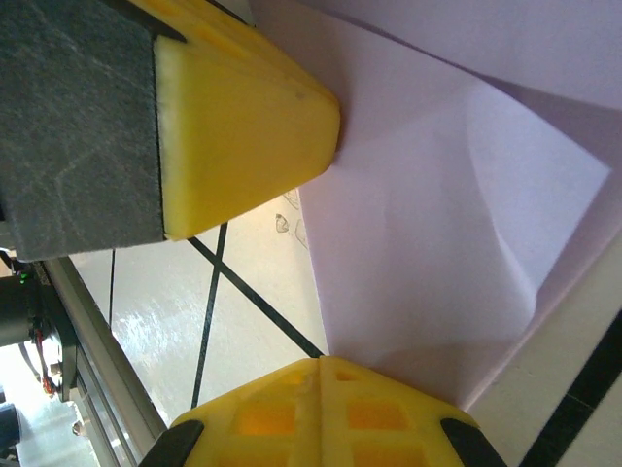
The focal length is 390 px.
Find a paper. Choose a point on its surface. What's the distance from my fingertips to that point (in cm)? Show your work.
Where the fingertips would meet: pixel (319, 379), depth ≈ 9.3 cm
Paper: pixel (452, 198), depth ≈ 6.9 cm
Forward = object depth - fingertip depth = 6.9 - 9.3 = -2.4 cm
Right of the fingertips ≈ 2.3 cm
Down from the fingertips ≈ -4.1 cm
Total distance = sqrt(forward^2 + right^2 + down^2) = sqrt((-2.4)^2 + 2.3^2 + (-4.1)^2) = 5.3 cm
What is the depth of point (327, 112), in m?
0.08
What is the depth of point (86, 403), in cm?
29.0
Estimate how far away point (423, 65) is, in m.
0.07
